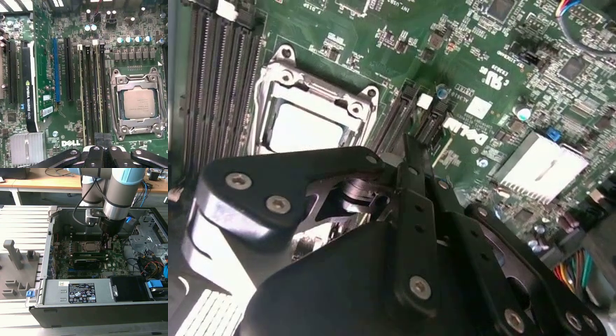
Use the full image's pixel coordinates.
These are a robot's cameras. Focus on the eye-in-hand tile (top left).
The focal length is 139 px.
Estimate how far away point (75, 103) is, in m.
0.201
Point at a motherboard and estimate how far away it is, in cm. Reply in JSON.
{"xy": [70, 131], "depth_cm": 19.9}
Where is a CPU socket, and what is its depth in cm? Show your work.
Location: (139, 101)
Edges: (135, 75), (140, 133)
Span in the image = sqrt((140 - 135)^2 + (133 - 75)^2) = 58 px
Physical span ≈ 8.3 cm
Distance from the camera = focal length * physical span / span in the image = 139 * 8.3 / 58 = 19.9 cm
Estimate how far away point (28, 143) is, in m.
0.186
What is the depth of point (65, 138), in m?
0.198
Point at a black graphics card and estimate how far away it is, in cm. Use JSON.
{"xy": [29, 87], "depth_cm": 13.1}
